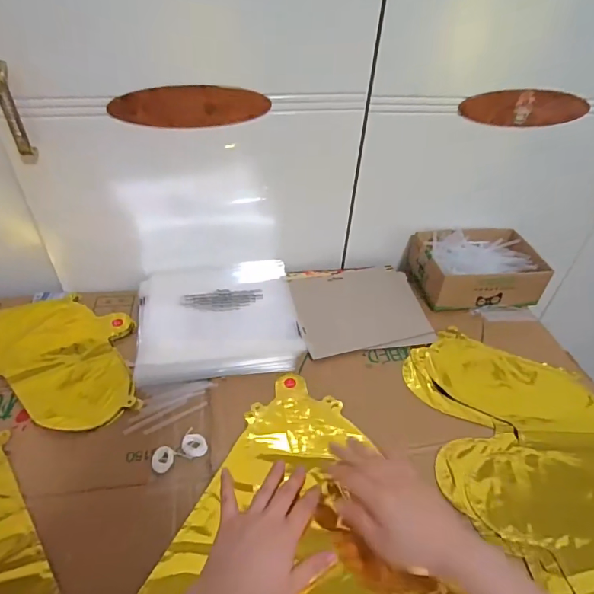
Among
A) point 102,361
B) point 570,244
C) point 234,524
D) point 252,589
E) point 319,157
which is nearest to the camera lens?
point 252,589

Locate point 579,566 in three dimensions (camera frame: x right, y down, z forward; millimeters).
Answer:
(277, 264, 424)

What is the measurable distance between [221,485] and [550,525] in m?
0.344

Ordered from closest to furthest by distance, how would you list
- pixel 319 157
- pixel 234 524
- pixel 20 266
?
pixel 234 524 < pixel 319 157 < pixel 20 266

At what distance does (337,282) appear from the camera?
73.9 centimetres

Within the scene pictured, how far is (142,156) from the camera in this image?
60.3cm

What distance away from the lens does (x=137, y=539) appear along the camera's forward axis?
1.374 feet

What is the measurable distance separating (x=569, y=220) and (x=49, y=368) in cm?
92.5

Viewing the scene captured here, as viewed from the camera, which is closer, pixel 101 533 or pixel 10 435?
pixel 101 533

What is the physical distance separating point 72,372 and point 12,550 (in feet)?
0.668

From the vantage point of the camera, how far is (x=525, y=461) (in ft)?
1.640

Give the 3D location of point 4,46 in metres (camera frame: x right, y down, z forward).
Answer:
(-0.342, -0.292, 0.505)

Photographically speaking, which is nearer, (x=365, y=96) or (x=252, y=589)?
(x=252, y=589)

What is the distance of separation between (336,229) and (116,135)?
0.353 metres

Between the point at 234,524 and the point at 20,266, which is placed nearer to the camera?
the point at 234,524

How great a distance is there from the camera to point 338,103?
1.962 ft

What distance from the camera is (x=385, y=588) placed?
1.325 ft

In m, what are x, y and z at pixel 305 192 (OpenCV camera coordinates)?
(0.014, -0.162, 0.671)

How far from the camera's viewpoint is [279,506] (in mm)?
427

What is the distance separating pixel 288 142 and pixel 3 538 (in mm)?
568

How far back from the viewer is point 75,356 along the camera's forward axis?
572 millimetres

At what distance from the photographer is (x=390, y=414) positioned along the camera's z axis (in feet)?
1.760

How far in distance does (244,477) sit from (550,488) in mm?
335
